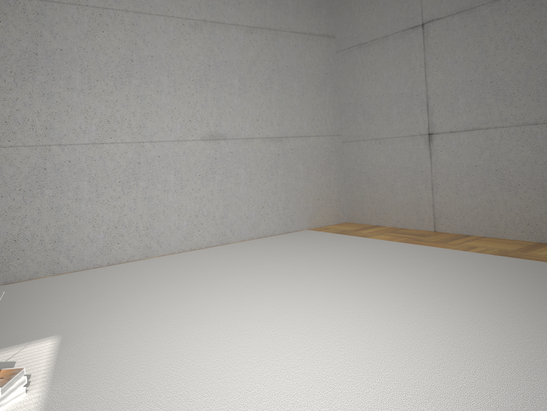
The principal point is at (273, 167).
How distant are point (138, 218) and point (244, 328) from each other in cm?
248

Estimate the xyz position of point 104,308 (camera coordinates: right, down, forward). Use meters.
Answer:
(-1.14, 0.95, 3.19)

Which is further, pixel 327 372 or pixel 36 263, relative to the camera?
pixel 36 263

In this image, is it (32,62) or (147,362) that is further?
(32,62)

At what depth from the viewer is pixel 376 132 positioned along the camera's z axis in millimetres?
5896

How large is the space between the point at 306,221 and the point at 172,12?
2953 mm

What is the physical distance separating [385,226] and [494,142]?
5.70ft

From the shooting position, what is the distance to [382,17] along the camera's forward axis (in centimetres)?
570

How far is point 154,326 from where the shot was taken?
9.09ft

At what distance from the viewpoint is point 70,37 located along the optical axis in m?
4.43

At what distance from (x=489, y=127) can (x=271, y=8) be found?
288 cm

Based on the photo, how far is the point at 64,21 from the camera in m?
4.41

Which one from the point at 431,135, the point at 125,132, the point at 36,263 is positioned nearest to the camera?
the point at 36,263

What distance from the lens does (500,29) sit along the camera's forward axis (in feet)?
14.9

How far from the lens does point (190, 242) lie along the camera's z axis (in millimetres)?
5093

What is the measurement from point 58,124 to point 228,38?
2109 mm

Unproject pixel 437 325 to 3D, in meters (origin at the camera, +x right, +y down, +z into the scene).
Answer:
(0.87, 0.83, 2.50)

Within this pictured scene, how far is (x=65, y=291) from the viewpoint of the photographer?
146 inches

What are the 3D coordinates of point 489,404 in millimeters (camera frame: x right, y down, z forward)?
(779, 853, 1702)

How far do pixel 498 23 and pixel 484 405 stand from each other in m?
3.89

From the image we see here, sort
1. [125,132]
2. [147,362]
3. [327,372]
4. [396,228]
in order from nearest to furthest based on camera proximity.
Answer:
[327,372] < [147,362] < [125,132] < [396,228]

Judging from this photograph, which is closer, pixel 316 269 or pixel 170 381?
pixel 170 381

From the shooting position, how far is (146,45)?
15.9 feet
